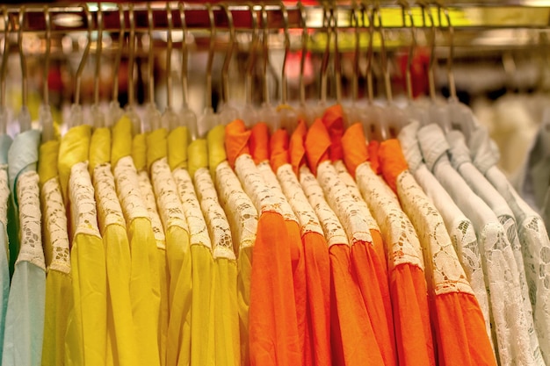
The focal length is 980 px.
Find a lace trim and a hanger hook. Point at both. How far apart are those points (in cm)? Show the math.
Lace trim: pixel (433, 237), depth ≈ 97.8 cm
Hanger hook: pixel (251, 56), depth ≈ 114.9 cm
Offset in the image plane ≈ 27.5 cm
Depth offset = 114.9 − 97.8 = 17.1 cm
Distance = √(offset in the image plane² + depth offset²) = √(27.5² + 17.1²) = 32.4 cm
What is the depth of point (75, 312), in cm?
92.9
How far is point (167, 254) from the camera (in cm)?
97.0
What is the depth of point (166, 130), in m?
1.13
